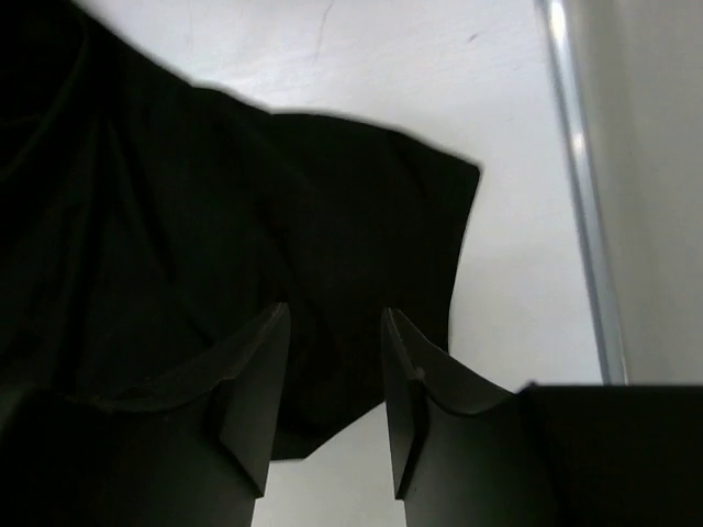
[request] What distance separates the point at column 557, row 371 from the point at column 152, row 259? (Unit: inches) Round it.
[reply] 13 in
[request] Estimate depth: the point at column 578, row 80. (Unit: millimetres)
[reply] 307 mm
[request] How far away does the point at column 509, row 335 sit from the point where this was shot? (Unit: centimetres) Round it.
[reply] 33 cm
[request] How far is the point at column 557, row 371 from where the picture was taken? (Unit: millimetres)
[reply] 339 mm
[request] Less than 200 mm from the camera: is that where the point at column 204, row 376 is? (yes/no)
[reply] Yes
